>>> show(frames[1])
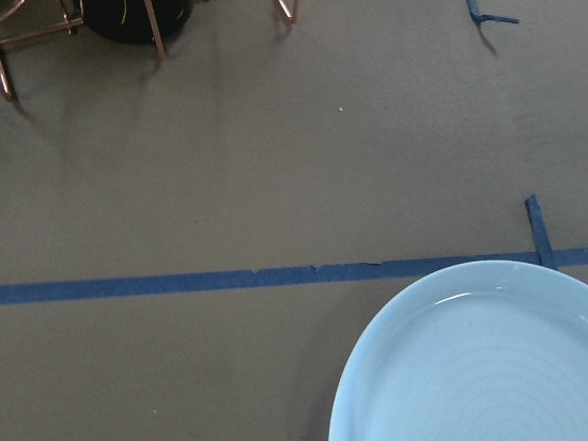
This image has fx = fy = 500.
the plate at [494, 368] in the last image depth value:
0.26 m
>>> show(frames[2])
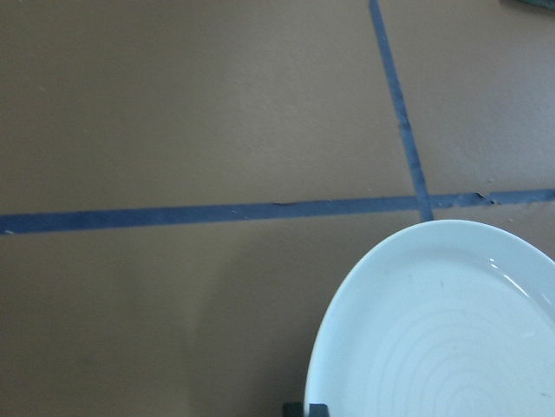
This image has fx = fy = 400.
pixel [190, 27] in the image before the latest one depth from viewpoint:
0.32 m
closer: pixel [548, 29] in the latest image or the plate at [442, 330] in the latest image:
The plate at [442, 330] in the latest image
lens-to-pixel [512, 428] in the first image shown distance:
0.25 m
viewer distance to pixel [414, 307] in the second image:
0.22 m
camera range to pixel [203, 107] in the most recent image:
0.24 m
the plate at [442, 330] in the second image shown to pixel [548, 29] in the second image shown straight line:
0.31 m
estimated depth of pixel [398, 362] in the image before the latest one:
0.25 m
